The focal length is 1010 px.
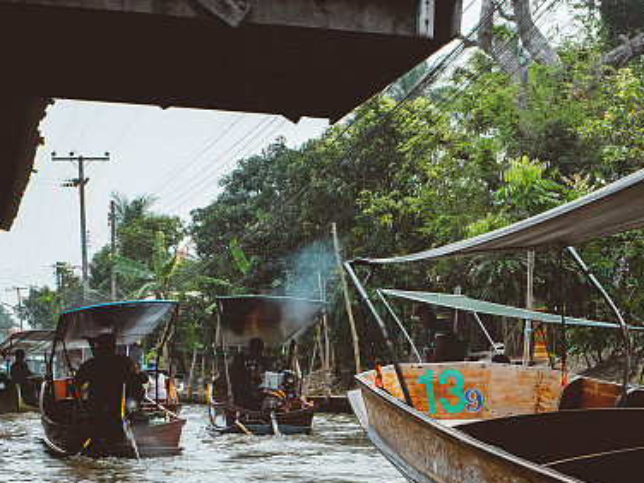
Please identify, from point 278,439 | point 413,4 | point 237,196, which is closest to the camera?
point 413,4

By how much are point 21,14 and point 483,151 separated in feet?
52.5

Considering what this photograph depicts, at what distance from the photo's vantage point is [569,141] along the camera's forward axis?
20996mm

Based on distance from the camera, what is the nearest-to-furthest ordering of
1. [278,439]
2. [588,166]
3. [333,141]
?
[278,439], [588,166], [333,141]

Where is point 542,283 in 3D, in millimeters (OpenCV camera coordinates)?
(3673, 697, 16669)

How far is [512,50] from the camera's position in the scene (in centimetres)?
2829

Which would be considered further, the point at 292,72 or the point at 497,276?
the point at 497,276

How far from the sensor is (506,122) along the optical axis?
71.3 feet

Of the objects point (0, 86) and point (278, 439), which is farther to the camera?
point (278, 439)

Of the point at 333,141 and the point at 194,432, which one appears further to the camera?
the point at 333,141

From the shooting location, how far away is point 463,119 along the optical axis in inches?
929

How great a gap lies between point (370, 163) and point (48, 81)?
20.3 meters

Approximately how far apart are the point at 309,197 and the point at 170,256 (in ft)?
40.6

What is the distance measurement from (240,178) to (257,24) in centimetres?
3326

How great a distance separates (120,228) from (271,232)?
22462mm

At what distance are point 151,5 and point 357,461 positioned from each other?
822cm

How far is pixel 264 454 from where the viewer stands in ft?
45.4

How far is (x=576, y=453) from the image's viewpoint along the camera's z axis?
20.8 ft

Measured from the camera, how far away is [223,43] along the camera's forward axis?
6430mm

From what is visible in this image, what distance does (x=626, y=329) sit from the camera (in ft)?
22.5

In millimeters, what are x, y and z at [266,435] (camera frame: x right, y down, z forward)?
(-912, 3212, 16736)

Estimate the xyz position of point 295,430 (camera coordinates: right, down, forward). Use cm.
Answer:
(-43, 314, 1675)

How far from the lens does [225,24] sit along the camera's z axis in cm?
567
